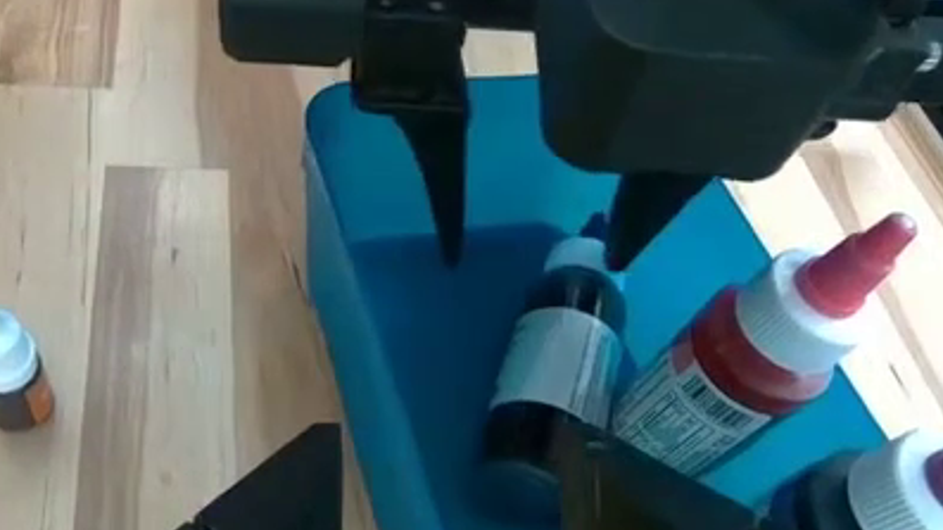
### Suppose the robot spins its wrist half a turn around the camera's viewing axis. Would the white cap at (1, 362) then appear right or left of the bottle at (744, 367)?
Right

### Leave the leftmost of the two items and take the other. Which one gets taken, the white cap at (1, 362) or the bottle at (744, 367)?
The bottle

